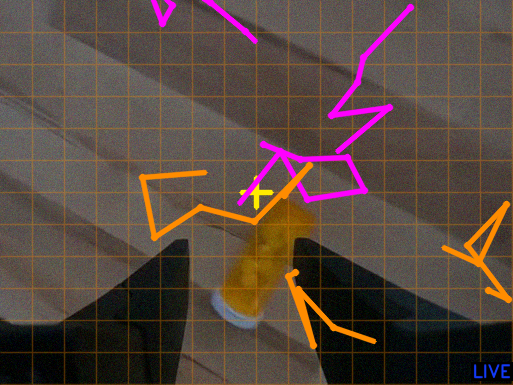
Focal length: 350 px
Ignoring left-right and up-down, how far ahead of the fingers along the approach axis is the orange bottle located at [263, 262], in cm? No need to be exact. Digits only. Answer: 6
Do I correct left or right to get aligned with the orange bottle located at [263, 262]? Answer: right
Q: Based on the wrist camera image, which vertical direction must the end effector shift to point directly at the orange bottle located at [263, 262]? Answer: down
